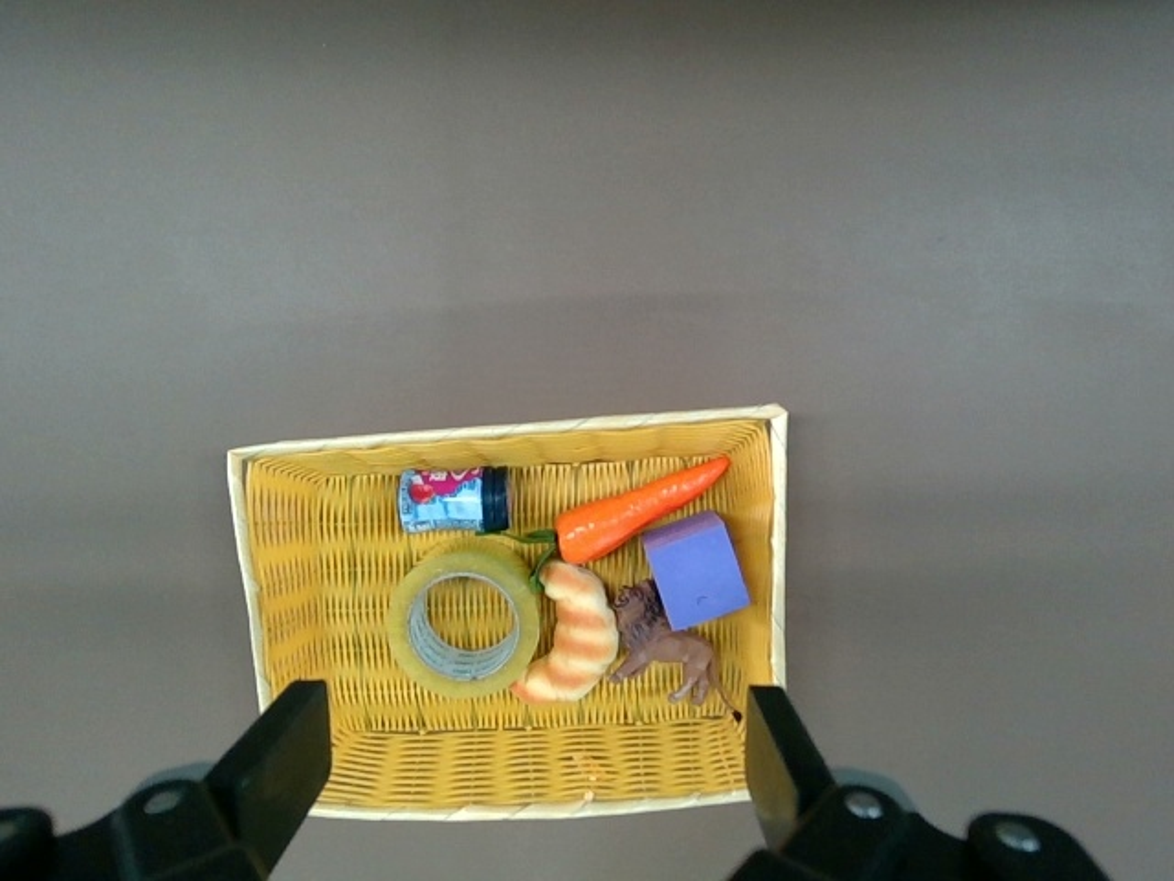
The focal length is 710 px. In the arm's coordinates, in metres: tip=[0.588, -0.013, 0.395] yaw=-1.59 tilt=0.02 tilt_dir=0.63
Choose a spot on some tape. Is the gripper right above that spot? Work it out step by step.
Tape: pixel (468, 617)
Where the gripper would land: (580, 471)
Offset right in the image ≈ -0.092 m
Offset up in the image ≈ -0.119 m
Image right, in the arm's axes = (cos(yaw), sin(yaw)) = (cos(-1.59), sin(-1.59)) = (-0.019, -1.000)
Image up, in the arm's axes = (-sin(yaw), cos(yaw)) = (1.000, -0.019)
Move = offset right * image right + offset up * image up = -0.092 * (-0.019, -1.000) + (-0.119) * (1.000, -0.019) = (-0.117, 0.094) m
Goal = tip + move = (0.588, -0.013) + (-0.117, 0.094) = (0.471, 0.081) m
Length of the move = sqrt((-0.117)^2 + 0.094^2) = 0.150 m
Lined up (within 0.02 m)? 0.150 >= 0.02, so no
